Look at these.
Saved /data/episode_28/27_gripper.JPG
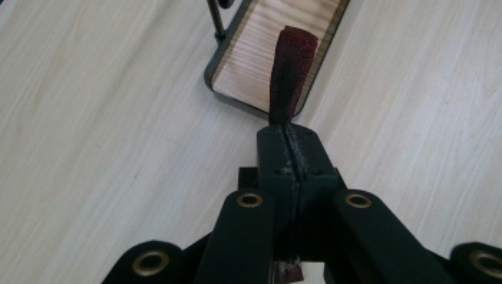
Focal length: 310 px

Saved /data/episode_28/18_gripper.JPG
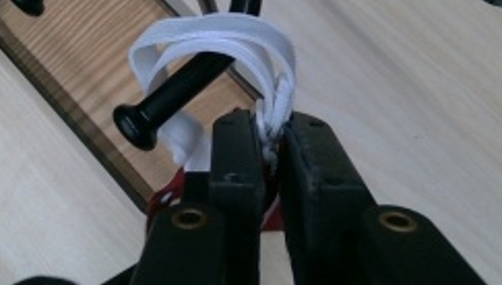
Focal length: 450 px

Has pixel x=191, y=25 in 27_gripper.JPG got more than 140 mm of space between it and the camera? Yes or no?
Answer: Yes
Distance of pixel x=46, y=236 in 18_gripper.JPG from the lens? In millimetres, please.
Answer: Its depth is about 286 mm.
